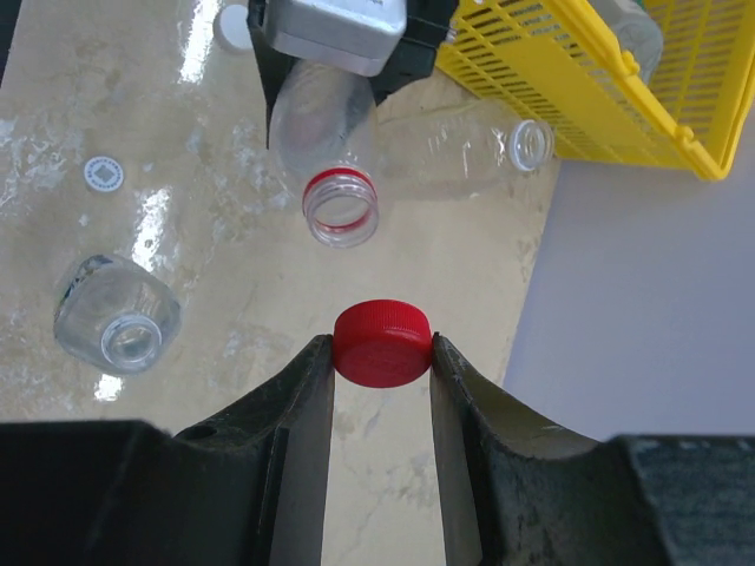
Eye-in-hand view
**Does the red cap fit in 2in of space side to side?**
Yes

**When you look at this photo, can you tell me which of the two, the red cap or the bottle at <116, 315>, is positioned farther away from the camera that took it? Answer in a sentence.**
Measured from the camera, the farther of the red cap and the bottle at <116, 315> is the bottle.

